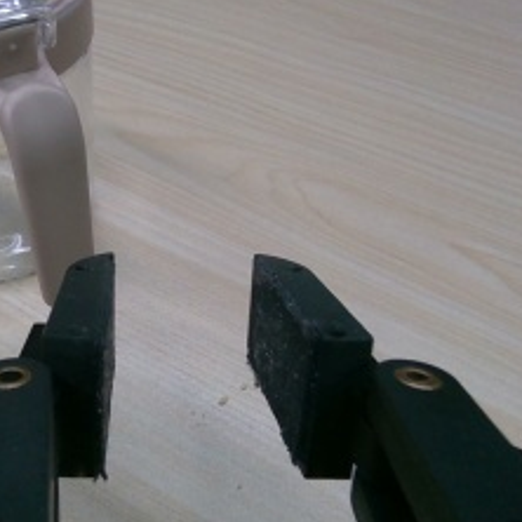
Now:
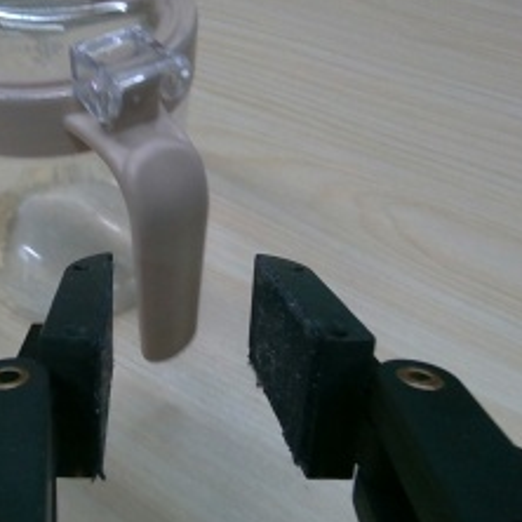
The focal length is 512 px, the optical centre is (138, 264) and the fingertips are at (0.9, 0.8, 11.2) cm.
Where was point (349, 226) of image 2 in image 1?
[260, 199]
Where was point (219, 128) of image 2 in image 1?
[148, 110]
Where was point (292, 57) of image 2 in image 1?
[222, 49]
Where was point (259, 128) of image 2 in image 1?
[185, 111]
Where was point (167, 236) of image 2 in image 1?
[47, 173]
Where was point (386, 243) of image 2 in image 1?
[293, 213]
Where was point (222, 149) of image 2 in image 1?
[148, 129]
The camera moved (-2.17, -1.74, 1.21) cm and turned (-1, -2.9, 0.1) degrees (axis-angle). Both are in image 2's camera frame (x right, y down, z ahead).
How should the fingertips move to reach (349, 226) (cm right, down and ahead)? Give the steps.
Same point in image 1: (260, 199)
Lens distortion: small
Corrected for the turn = (260, 199) rotated by (1, 2.9, -0.1) degrees = (288, 189)
Disparity in x = 288 - 349 = -61 px
Pixels from centre = 288 - 138 = 150 px
Depth = (focal length · move right - pixels from centre · move ahead) / disparity = (512 · (-2.17) - 150 · 1.21) / (-61) = (-1111.04 - 181.5) / (-61) = -1292.54 / (-61) = 21.2 cm
Right of the camera = (x - centre x) · depth / focal length = (349 - 138) · 21.2 / 512 = 8.7 cm
Down from the camera = (y - centre y) · depth / focal length = (226 - 264) · 21.2 / 512 = -1.6 cm
From the fingertips = (right, down, depth) - fingertips = (8.7, -1.6, 21.2) - (0.9, 0.8, 11.2) = (7.8, -2.4, 10.0) cm
Would closing now pinch that exact spot? no
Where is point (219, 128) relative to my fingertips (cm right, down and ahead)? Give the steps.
Same point in image 1: (148, 110)
Lens distortion: small
Corrected for the turn = (148, 110) rotated by (1, 2.9, -0.1) degrees = (174, 100)
Disparity in x = 174 - 219 = -45 px
Pixels from centre = 174 - 138 = 36 px
Depth = (focal length · move right - pixels from centre · move ahead) / disparity = (512 · (-2.17) - 36 · 1.21) / (-45) = (-1111.04 - 43.56) / (-45) = -1154.6 / (-45) = 25.7 cm
Right of the camera = (x - centre x) · depth / focal length = (219 - 138) · 25.7 / 512 = 4.1 cm
Down from the camera = (y - centre y) · depth / focal length = (128 - 264) · 25.7 / 512 = -6.8 cm
From the fingertips = (right, down, depth) - fingertips = (4.1, -6.8, 25.7) - (0.9, 0.8, 11.2) = (3.2, -7.6, 14.5) cm
Would closing now pinch that exact spot? no
